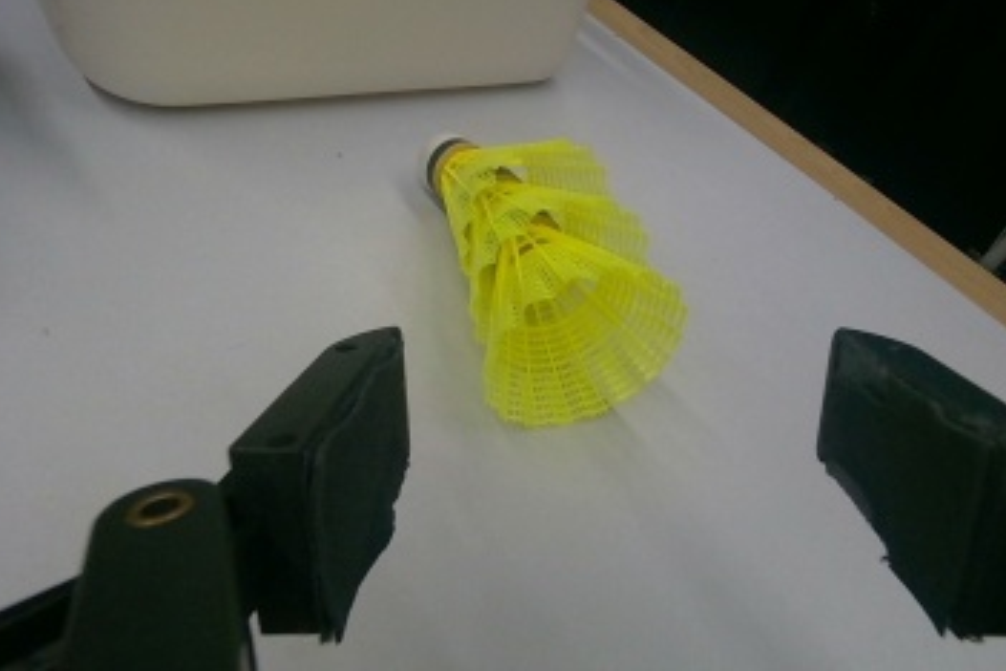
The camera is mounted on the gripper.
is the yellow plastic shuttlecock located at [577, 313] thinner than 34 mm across nope
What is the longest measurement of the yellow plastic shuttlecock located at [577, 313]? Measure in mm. 96 mm
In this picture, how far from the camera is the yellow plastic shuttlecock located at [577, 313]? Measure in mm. 215 mm
